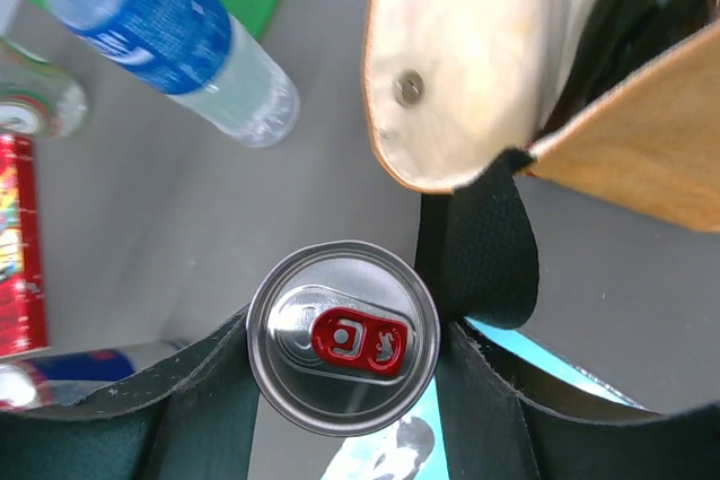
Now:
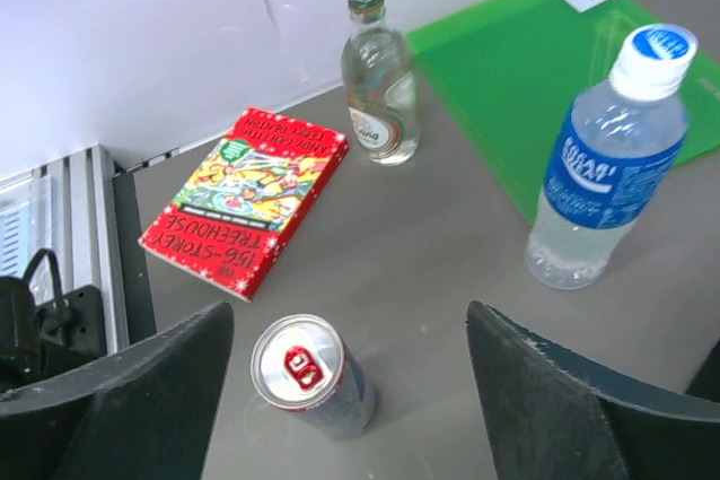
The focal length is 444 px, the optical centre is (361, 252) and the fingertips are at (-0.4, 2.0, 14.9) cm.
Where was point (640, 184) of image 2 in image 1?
[167, 26]
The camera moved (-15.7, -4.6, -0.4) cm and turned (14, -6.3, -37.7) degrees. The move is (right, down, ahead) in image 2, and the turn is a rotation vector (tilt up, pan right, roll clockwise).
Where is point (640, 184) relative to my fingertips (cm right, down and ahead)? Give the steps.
In image 1: (167, 26)
Lens distortion: small
With the camera's turn undone = (167, 26) rotated by (-14, 6.3, 37.7) degrees = (359, 101)
Shift in x = 359 − 640 = -281 px
Pixels from centre = 359 − 361 = -2 px
Depth = (focal length × move right − pixels from centre × move ahead) ÷ shift = (444 × (-15.7) − (-2) × (-0.4)) ÷ (-281) = (-6970.8 − 0.8) ÷ (-281) = -6971.6 ÷ (-281) = 24.8 cm
Right of the camera ≈ 15.8 cm
Down from the camera ≈ -3.8 cm
From the fingertips = (right, down, depth) − fingertips = (15.8, -3.8, 24.8) − (-0.4, 2.0, 14.9) = (16.2, -5.8, 9.9) cm
Would closing now pinch that exact spot? no
